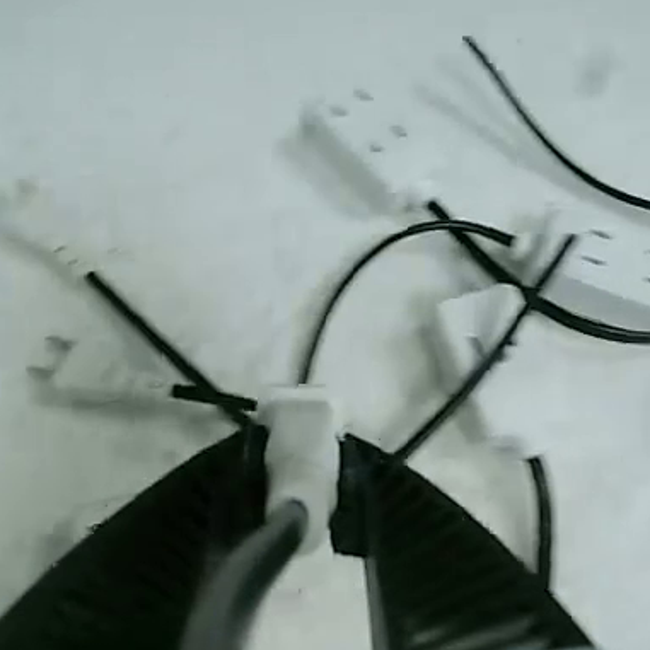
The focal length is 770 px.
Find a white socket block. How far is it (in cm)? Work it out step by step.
Position in the image: (365, 130)
Edge pixels: (339, 93), (424, 203)
Apparent span = √((424 - 339)² + (203 - 93)²) = 139 px
Real span ≈ 5.4 cm
Depth = focal length · real span / apparent span = 770 · 5.4 / 139 = 29.9 cm
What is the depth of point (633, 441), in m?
0.250
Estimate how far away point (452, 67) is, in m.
0.330
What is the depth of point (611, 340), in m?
0.266
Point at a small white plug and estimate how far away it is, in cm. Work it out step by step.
Position in the image: (84, 372)
Edge pixels: (30, 366), (165, 379)
Apparent span = √((165 - 30)² + (379 - 366)²) = 136 px
Real span ≈ 4.9 cm
Depth = focal length · real span / apparent span = 770 · 4.9 / 136 = 27.7 cm
